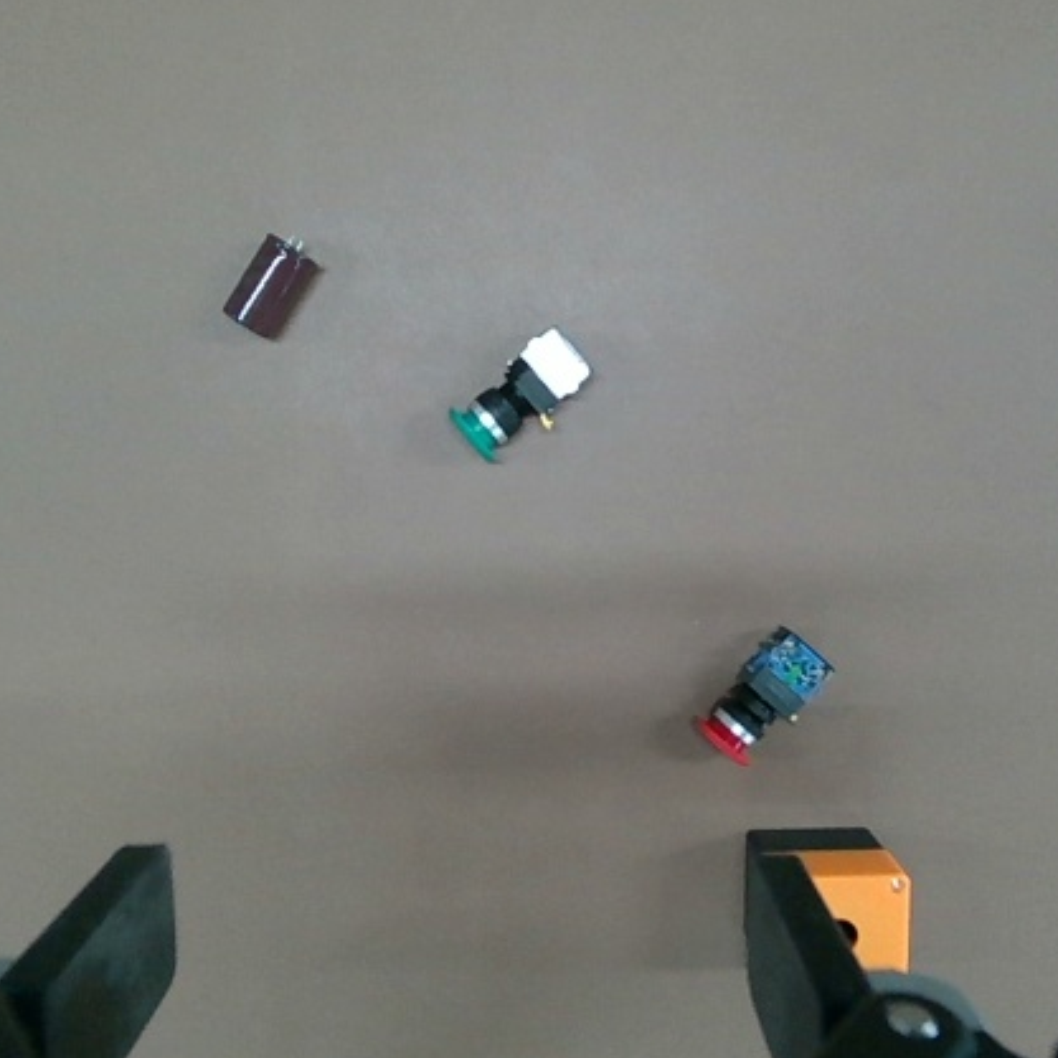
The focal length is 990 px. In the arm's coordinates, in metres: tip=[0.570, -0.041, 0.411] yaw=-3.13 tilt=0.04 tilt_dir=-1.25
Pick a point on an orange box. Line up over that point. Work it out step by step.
Orange box: at (853, 889)
Spot straight below the gripper: (518, 565)
Offset right in the picture ≈ 0.181 m
Offset up in the picture ≈ -0.173 m
Picture right, in the arm's axes = (cos(yaw), sin(yaw)) = (cos(-3.13), sin(-3.13)) = (-1.000, -0.012)
Picture up, in the arm's axes = (-sin(yaw), cos(yaw)) = (0.012, -1.000)
Move = offset right × picture right + offset up × picture up = 0.181 × (-1.000, -0.012) + (-0.173) × (0.012, -1.000) = (-0.183, 0.171) m
Target = tip + move = (0.570, -0.041) + (-0.183, 0.171) = (0.387, 0.130) m
Distance to move = √((-0.183)² + 0.171²) = 0.250 m
Lined up before moving (within 0.02 m)? 0.250 ≥ 0.02, so no
